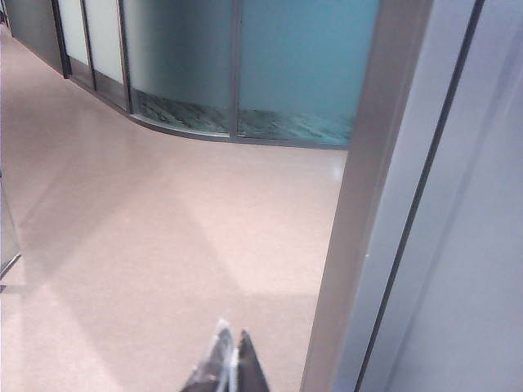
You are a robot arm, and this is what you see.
Can you tell me the distance from the gripper's fingers to the grey metal post at pixel (368, 229)?
Answer:
Distance from the claw tips to the grey metal post at pixel (368, 229) is estimated at 0.199 m.
